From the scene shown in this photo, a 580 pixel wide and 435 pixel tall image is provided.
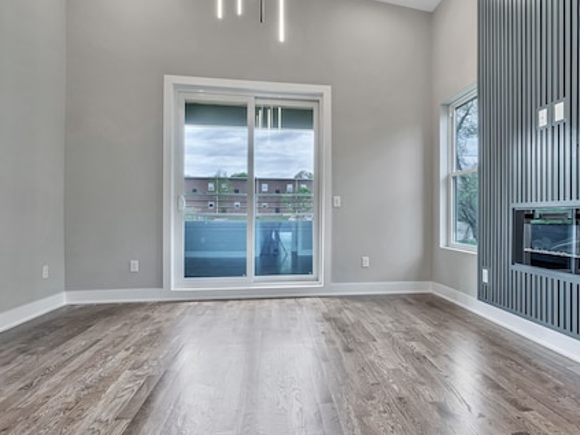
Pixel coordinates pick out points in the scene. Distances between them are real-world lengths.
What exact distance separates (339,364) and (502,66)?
107 inches

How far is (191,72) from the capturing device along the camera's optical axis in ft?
14.3

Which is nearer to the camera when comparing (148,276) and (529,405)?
(529,405)

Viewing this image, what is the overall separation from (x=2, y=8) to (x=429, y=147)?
4135 millimetres

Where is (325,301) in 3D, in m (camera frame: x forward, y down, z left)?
(4.14, 0.90, -0.40)

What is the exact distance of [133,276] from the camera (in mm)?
4289

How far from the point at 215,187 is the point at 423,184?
2.42m

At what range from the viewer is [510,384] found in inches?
75.7

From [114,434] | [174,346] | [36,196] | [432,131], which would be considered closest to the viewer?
[114,434]

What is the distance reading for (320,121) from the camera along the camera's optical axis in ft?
15.0

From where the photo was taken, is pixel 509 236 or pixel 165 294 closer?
pixel 509 236

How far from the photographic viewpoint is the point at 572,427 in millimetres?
1488

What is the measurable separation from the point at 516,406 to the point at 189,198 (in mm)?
3687

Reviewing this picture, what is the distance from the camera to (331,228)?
14.6ft

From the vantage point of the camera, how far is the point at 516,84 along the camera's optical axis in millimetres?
2904

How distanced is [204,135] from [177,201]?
0.80 m

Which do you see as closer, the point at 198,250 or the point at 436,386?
the point at 436,386

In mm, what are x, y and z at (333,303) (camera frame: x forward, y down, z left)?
(3999, 898, -471)

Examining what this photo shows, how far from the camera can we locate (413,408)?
1724 millimetres

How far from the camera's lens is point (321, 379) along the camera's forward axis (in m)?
2.11

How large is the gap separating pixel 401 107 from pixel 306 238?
1.92 metres

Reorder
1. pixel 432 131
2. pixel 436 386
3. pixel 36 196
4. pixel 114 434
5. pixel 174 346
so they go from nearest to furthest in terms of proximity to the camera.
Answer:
1. pixel 114 434
2. pixel 436 386
3. pixel 174 346
4. pixel 36 196
5. pixel 432 131

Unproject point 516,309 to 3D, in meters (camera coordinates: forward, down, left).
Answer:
(2.85, 0.72, -1.78)
